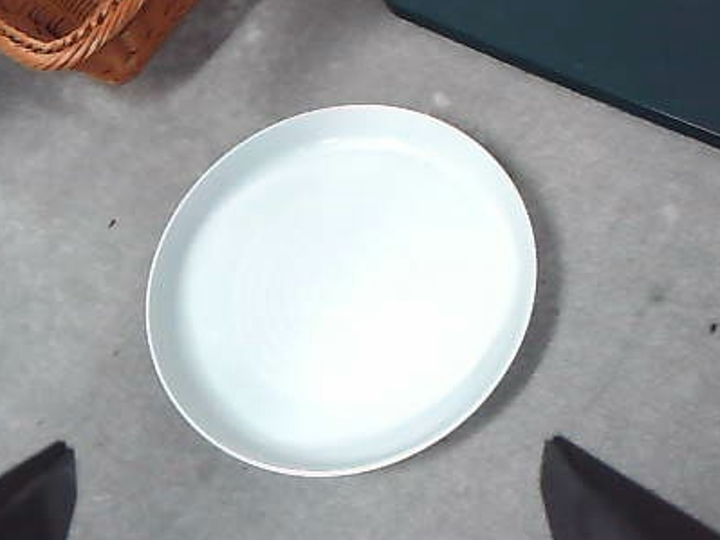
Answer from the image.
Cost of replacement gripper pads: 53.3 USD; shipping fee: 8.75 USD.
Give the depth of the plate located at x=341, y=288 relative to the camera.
approximately 38.7cm
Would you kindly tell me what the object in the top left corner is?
A brown wicker basket.
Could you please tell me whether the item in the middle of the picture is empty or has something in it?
It is empty.
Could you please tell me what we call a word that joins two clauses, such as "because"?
A word that joins two clauses is called a conjunction.
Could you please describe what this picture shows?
A round white dish sits on a grey, mottled surface, with part of a brown wicker basket and a dark flat object at the upper corners and two dark gripper fingers at the lower corners.
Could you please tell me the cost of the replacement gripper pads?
The replacement gripper pads cost 53.3 USD.
